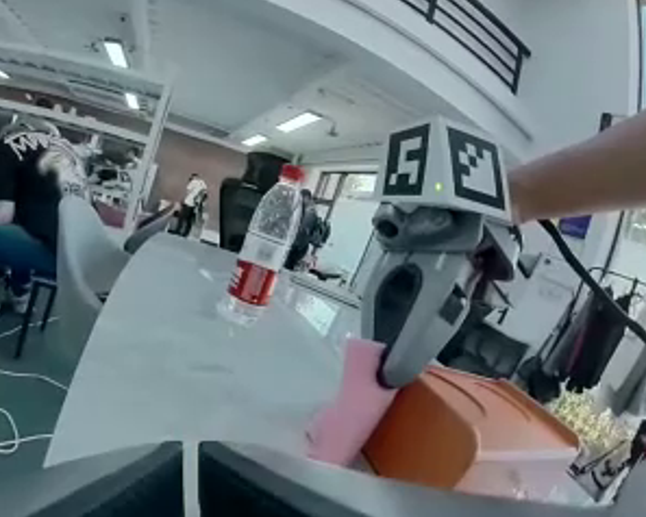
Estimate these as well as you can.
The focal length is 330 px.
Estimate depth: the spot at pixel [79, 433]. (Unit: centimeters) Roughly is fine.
14

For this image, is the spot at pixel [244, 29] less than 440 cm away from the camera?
Yes

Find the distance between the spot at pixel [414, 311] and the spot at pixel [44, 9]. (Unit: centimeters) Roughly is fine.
458

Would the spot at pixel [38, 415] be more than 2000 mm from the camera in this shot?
No

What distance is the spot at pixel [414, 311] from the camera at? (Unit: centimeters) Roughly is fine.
25

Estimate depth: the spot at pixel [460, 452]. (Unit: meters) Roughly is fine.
0.21

